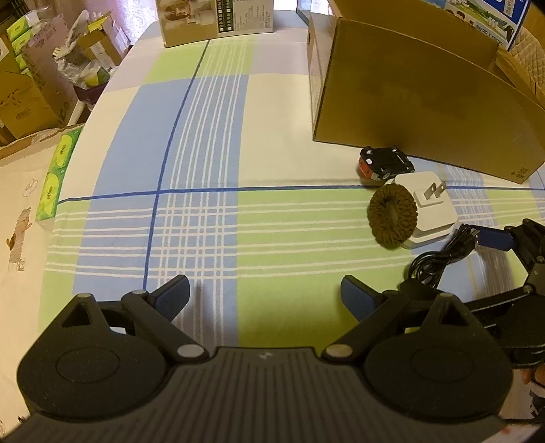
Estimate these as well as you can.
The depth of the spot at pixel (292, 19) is 0.375 m.
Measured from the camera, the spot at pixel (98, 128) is 0.242 m away.
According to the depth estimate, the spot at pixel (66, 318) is 0.063 m from the camera.
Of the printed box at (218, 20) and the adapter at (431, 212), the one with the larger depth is the printed box.
